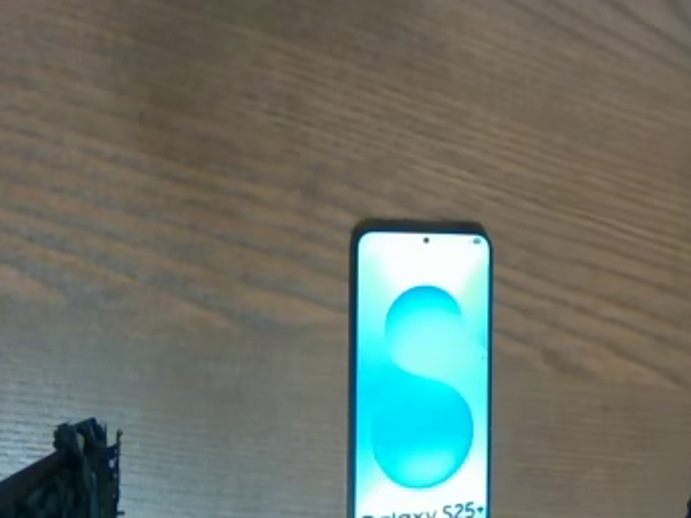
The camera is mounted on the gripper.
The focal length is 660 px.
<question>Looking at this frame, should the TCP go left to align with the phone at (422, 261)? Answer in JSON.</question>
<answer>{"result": false}</answer>
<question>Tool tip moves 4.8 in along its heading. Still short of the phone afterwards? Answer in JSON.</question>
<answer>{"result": true}</answer>
